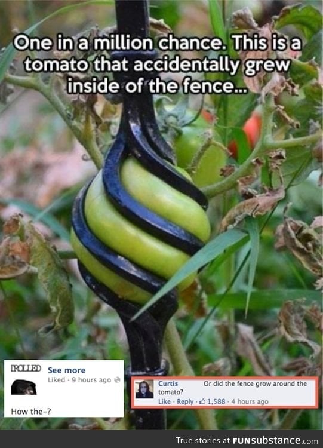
Which one's further back, the spot at (230, 303) or the unripe tomato at (135, 235)?
Comparing how far the spot at (230, 303) and the unripe tomato at (135, 235) are from the camera, the farther is the spot at (230, 303).
Can you tell how far the green stem at (260, 150) is from the camera? Round it.
The estimated depth of the green stem at (260, 150) from the camera is 62 centimetres.
Roughly how far is the unripe tomato at (135, 235) from the green stem at (260, 150) in the actual scene? Round it.
The Euclidean distance from the unripe tomato at (135, 235) to the green stem at (260, 150) measures 7 centimetres.
Let me know the depth of the withered leaf at (51, 278). Round it.
The withered leaf at (51, 278) has a depth from the camera of 64 centimetres.
Straight-line distance, the blade of grass at (197, 262) to the withered leaf at (51, 278)? Round it.
Measured in 3D, the distance from the blade of grass at (197, 262) to the withered leaf at (51, 278) is 9 centimetres.
How far from the spot at (159, 276) is the spot at (225, 237)? Round it.
Measured point to point, the spot at (225, 237) and the spot at (159, 276) are 4 centimetres apart.
Tell me the distance between the spot at (230, 303) and the spot at (134, 311). Round it.
The estimated distance from the spot at (134, 311) to the spot at (230, 303) is 13 centimetres.
Say the depth of the blade of grass at (197, 262). Round it.
From the viewpoint of this photo, the blade of grass at (197, 262) is 59 centimetres away.
